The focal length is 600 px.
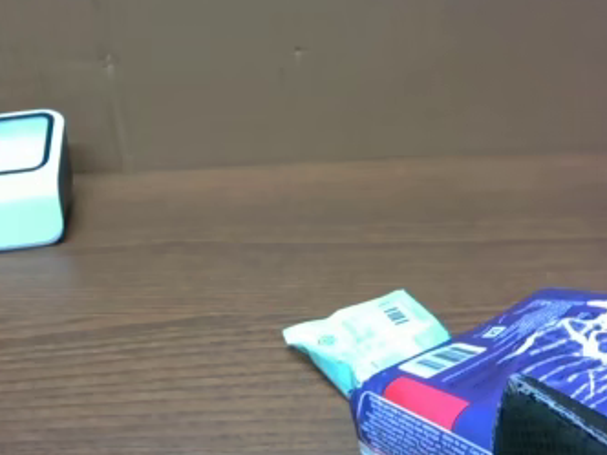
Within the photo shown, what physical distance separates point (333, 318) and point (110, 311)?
16.2 cm

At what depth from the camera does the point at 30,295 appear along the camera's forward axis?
0.436 m

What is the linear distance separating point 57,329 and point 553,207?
0.421 metres

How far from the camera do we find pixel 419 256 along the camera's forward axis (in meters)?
0.484

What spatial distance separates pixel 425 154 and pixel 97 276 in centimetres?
36.8

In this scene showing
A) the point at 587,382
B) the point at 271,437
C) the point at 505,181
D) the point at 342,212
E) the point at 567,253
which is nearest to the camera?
the point at 587,382

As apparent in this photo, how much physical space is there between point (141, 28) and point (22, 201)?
217 mm

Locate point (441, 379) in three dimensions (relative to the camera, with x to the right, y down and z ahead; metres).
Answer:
(0.051, 0.057, 0.241)

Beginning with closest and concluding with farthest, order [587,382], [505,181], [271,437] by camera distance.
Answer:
[587,382]
[271,437]
[505,181]

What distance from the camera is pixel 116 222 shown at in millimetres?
538

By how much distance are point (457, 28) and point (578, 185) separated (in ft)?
0.599

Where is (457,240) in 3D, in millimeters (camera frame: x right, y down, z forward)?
(121, 9, 502)

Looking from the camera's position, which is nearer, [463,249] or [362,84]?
[463,249]

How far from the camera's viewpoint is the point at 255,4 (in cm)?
56.6

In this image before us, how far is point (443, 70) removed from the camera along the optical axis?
0.609 metres

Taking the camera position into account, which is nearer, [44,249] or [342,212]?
[44,249]

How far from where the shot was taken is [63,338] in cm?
39.4

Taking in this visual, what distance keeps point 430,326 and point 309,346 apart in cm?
7.2

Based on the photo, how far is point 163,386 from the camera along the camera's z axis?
0.357 metres

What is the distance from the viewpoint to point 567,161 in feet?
2.060

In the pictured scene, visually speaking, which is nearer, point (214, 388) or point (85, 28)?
point (214, 388)

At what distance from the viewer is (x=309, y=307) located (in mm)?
425

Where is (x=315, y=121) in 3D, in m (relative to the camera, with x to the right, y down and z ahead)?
(0.011, -0.112, 0.628)
